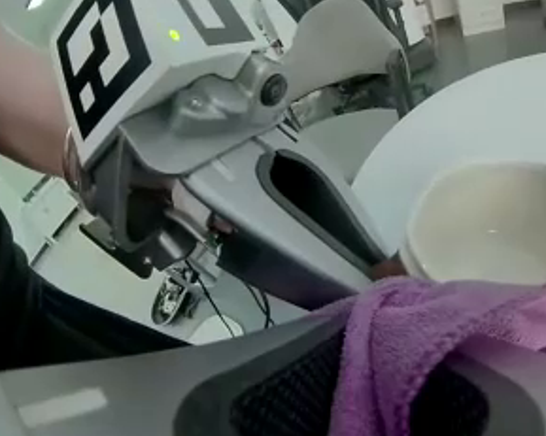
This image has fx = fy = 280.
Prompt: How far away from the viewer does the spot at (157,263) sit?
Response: 169 mm.

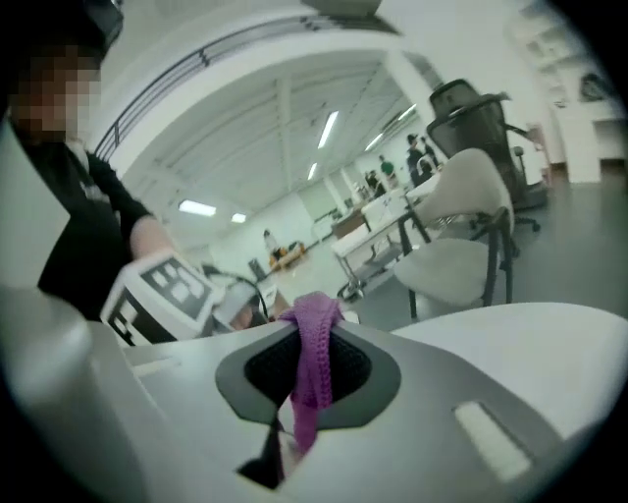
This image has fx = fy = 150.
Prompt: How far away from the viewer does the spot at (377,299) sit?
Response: 1222 mm.

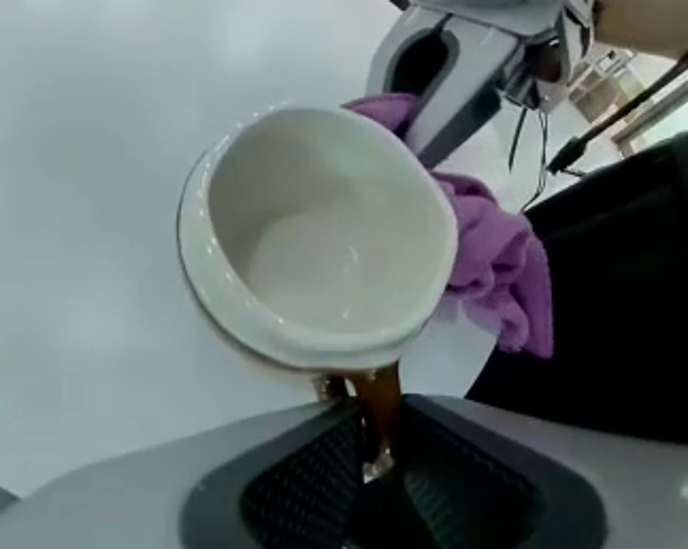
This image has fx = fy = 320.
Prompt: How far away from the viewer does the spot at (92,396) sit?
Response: 119 mm.

